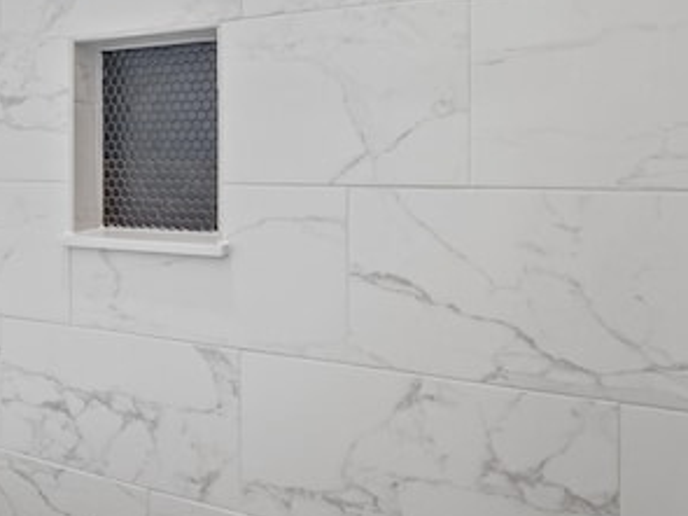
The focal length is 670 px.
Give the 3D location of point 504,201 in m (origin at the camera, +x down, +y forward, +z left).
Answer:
(-0.09, 1.08, -0.23)

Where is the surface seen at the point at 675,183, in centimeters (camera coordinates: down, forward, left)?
(-11, 101, -44)

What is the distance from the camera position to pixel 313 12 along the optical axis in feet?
3.69

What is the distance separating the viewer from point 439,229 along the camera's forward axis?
43.7 inches

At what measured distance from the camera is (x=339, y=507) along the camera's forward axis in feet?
4.03

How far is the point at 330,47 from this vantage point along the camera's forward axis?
113 cm

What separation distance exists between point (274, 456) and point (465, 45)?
2.54ft

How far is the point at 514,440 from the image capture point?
112 cm

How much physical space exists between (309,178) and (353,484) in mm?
521

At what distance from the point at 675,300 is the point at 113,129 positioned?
1.06 metres

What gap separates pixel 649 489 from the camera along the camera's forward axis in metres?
1.08

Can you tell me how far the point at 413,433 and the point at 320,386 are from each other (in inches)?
6.5

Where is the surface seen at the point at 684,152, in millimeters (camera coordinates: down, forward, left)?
(-151, 1003, -454)

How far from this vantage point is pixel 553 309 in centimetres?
108

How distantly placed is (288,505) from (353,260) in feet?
1.50

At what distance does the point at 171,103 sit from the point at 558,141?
741mm

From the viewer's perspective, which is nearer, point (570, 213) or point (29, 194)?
point (570, 213)

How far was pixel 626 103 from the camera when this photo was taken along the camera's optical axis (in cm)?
101

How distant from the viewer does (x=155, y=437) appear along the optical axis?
4.38 ft

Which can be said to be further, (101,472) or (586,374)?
(101,472)
